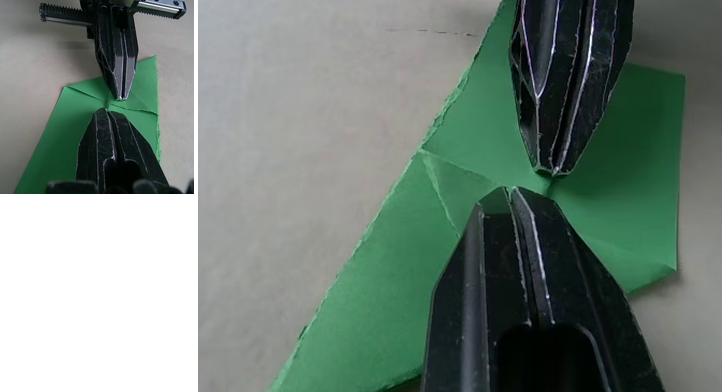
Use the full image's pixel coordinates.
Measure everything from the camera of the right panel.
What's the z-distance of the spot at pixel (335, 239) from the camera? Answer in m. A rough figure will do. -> Approximately 0.10m.
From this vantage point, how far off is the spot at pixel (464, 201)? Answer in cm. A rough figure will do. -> The camera is 10cm from the spot at pixel (464, 201).
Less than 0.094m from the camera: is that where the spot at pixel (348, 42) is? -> nope
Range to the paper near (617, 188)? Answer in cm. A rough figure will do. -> 11cm.
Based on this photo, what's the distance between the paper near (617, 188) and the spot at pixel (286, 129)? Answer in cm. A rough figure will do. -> Roughly 9cm in a straight line.
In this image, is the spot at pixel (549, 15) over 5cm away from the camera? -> yep
